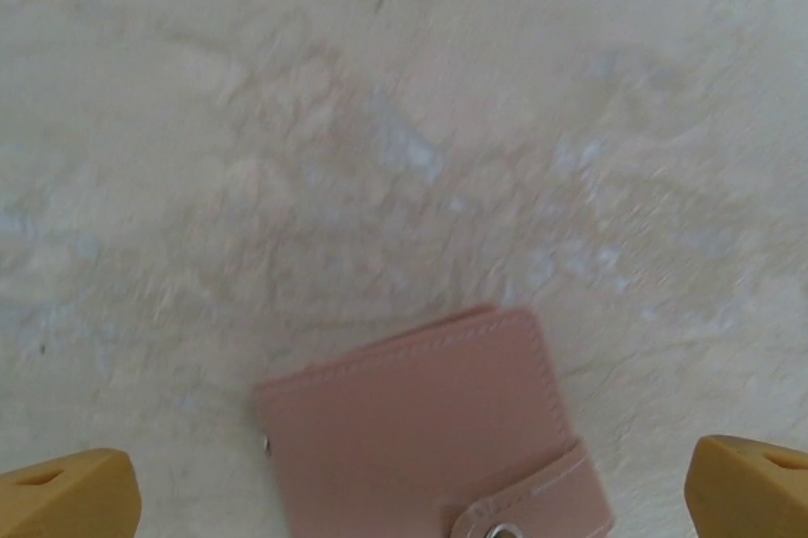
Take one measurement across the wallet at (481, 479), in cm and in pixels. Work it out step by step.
True size ~ 7.8 cm
Endpoints: (292, 535), (585, 449)
Size in the image = sqrt((585 - 292)**2 + (535 - 449)**2) = 305 px
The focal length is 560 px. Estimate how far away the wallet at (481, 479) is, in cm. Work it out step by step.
Distance = focal length * true size / size in the image = 560 * 7.8 / 305 = 14.3 cm
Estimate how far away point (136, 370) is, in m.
0.162
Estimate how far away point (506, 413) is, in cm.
14.3
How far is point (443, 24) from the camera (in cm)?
17.6
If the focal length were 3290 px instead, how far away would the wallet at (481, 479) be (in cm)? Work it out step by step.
Distance = focal length * true size / size in the image = 3290 * 7.8 / 305 = 84.1 cm
